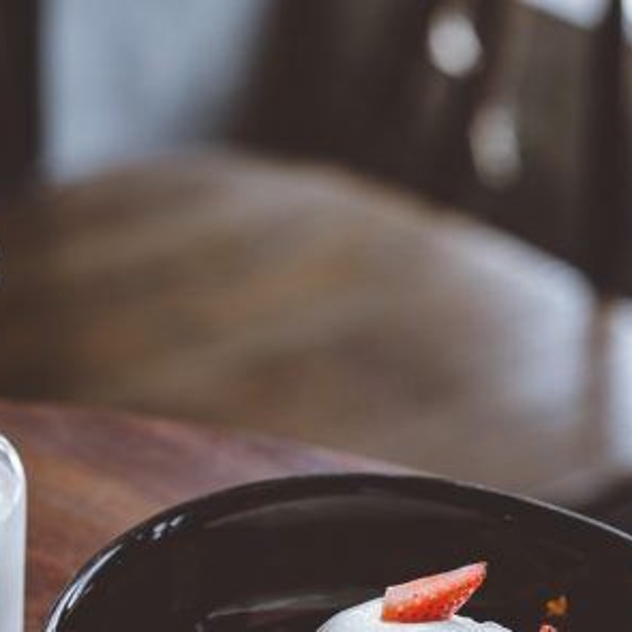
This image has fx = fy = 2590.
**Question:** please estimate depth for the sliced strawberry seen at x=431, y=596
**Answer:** 67.4 centimeters

